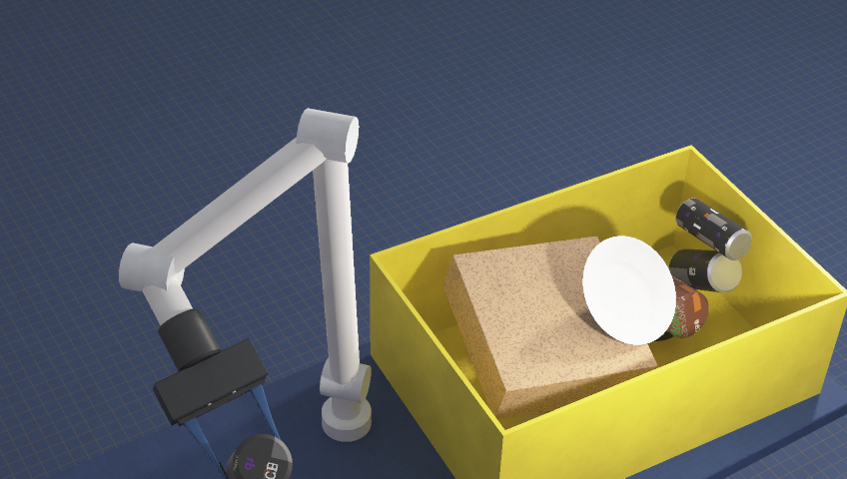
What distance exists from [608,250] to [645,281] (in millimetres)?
81

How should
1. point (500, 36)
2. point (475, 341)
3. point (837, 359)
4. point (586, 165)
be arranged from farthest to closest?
point (500, 36)
point (586, 165)
point (837, 359)
point (475, 341)

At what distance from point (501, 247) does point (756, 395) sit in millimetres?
459

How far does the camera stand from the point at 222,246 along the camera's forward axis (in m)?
3.59

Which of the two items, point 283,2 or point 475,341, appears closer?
point 475,341

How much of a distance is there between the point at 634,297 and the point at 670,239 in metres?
0.38

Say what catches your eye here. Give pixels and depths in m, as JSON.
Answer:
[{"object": "box", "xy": [536, 327], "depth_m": 2.116}]

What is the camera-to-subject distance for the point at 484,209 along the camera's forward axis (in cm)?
371.9

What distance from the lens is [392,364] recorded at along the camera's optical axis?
2233 millimetres

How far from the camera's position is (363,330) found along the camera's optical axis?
3.38 metres

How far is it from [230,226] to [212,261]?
181.6 cm

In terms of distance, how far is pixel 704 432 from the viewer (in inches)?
85.43

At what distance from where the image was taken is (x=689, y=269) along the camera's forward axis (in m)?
2.31

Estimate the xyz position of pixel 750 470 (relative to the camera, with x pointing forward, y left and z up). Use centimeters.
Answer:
(309.3, -70.8, -50.1)

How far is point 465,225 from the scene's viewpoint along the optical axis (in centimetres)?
222.4

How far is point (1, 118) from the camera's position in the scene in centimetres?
396.4

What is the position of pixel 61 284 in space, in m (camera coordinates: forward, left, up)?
(3.476, 0.881, -0.111)

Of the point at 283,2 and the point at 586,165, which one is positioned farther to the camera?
the point at 283,2
